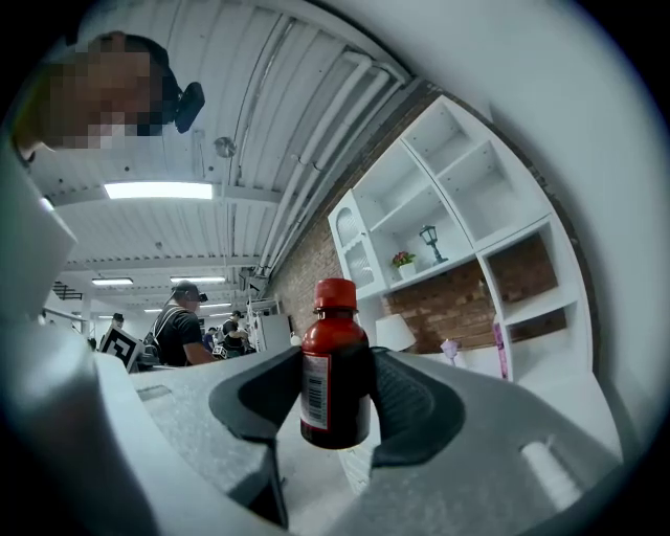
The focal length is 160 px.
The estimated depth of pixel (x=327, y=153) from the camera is 1.22 metres.
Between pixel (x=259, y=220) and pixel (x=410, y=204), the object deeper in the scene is pixel (x=259, y=220).
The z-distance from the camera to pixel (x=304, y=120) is 1.19 metres.
